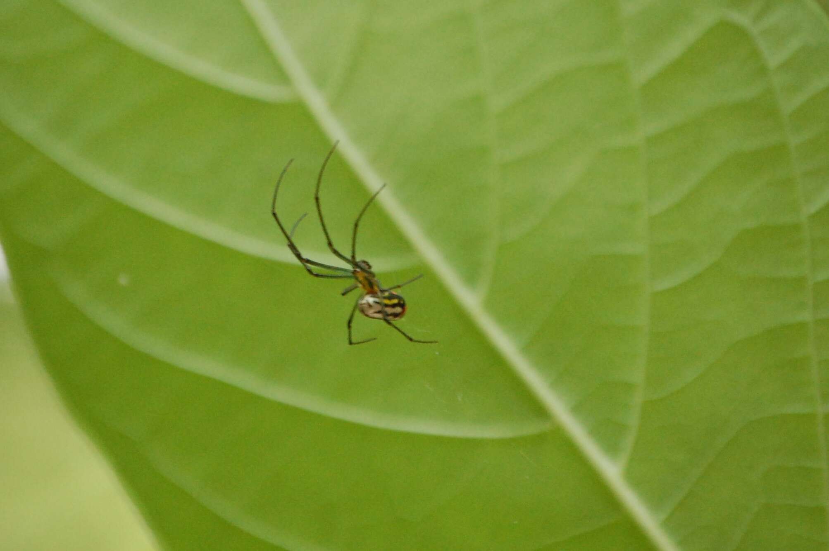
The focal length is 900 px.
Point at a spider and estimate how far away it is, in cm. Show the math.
Position in the image: (358, 269)
Endpoints: (282, 170), (421, 342)
Size in pixels = sqrt((421 - 282)^2 + (342 - 170)^2) = 221 px
True size ≈ 2.1 cm
Distance from the camera = focal length * true size / size in pixels = 900 * 2.1 / 221 = 8.6 cm
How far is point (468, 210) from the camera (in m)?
0.073
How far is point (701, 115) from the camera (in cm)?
7.2
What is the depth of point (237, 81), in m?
0.069
